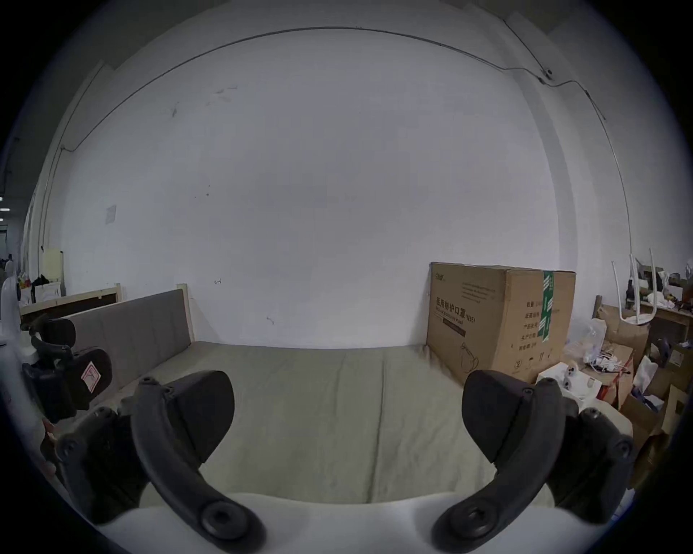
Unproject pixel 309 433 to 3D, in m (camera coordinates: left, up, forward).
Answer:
(0.111, -0.467, 0.493)

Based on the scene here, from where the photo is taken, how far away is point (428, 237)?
1102 mm

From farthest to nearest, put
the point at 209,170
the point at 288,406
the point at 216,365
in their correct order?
1. the point at 209,170
2. the point at 216,365
3. the point at 288,406

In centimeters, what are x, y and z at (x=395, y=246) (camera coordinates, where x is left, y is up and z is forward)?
(-27.2, 17.1, 110.2)

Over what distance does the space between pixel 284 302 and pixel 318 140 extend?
964 millimetres

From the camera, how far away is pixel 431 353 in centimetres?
101.7

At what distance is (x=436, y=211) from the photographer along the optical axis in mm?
1088

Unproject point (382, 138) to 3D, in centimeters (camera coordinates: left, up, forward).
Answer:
(-21.2, 83.1, 103.1)

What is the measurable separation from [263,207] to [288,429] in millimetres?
1058

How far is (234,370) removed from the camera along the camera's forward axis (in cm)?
80.3

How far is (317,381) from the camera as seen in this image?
784mm

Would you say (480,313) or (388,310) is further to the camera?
(388,310)

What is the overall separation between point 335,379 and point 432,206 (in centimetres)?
104.8

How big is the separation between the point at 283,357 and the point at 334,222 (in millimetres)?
767

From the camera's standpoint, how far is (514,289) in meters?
0.52

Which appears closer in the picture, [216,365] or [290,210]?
[216,365]

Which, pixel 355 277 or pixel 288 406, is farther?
pixel 355 277

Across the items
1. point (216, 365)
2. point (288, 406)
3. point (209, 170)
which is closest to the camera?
point (288, 406)

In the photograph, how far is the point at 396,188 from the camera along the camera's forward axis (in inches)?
42.02

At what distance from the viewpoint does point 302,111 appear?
0.99 metres

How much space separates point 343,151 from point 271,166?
16.77 inches

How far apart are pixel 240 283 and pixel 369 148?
1.09 m

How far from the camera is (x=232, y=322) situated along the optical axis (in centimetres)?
110.1
